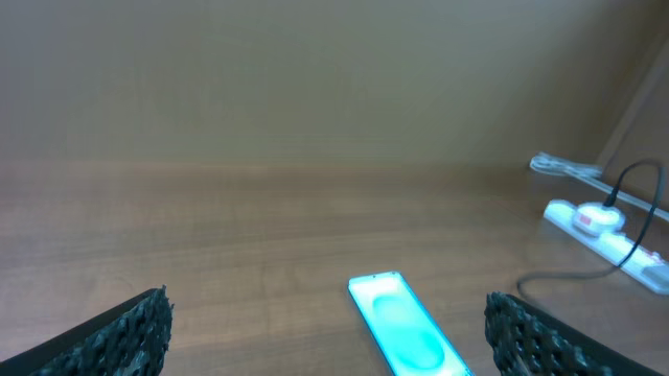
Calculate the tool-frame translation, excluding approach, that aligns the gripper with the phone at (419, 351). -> Move 7.9 centimeters to the right and 20.2 centimeters down.
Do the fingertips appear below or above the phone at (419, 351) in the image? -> In the image, the fingertips are above the phone at (419, 351).
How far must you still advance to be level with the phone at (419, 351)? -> 14.6 centimeters ahead.
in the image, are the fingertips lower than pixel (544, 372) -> No.
